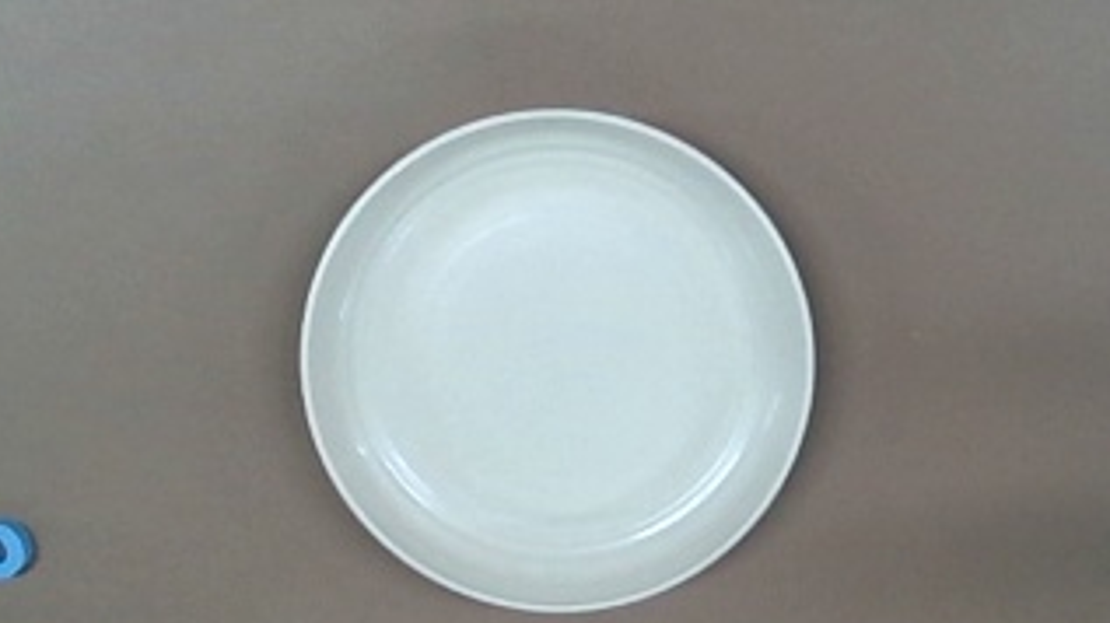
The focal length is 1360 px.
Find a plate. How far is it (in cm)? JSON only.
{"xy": [558, 320], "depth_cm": 53.9}
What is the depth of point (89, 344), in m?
0.549
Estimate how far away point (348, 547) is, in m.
0.566
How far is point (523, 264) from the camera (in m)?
0.534
